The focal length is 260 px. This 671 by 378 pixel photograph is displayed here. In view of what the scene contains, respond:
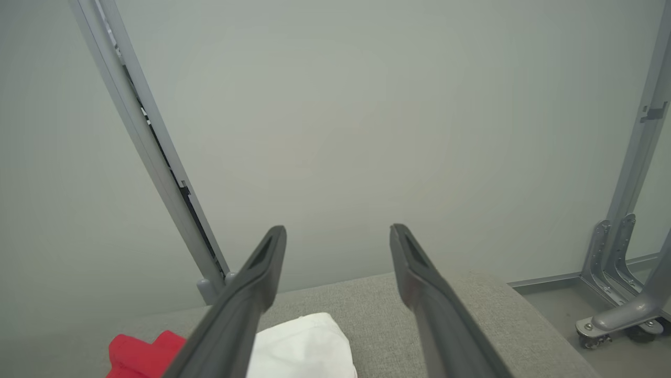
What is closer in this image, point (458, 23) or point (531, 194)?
point (458, 23)

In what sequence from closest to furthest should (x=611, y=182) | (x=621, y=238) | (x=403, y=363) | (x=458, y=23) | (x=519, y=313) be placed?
1. (x=403, y=363)
2. (x=519, y=313)
3. (x=458, y=23)
4. (x=611, y=182)
5. (x=621, y=238)

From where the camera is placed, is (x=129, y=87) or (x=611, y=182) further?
(x=611, y=182)

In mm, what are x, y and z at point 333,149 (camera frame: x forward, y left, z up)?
(531, 5, 122)

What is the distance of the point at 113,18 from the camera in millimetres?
419

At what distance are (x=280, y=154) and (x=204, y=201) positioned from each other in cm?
20.6

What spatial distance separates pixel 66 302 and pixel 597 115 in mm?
1349

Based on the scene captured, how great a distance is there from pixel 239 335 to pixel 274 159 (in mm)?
500

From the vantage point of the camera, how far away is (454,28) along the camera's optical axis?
439 millimetres

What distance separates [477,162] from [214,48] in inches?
21.74

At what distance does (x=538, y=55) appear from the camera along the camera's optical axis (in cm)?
45.6

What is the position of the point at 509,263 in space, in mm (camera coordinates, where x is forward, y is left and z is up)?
(666, -452, -141)

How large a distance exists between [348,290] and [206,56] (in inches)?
18.30

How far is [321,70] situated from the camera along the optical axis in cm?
46.6

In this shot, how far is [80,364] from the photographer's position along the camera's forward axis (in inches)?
12.29

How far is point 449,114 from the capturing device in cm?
50.3

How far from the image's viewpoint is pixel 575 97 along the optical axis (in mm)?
487

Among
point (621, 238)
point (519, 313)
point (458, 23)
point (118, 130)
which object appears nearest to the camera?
point (519, 313)

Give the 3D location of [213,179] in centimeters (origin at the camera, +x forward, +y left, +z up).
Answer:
(55.3, 26.2, 6.5)

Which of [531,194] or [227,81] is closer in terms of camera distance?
[227,81]

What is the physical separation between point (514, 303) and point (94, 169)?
774mm

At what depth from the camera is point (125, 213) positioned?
1.866ft

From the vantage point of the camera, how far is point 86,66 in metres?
0.442
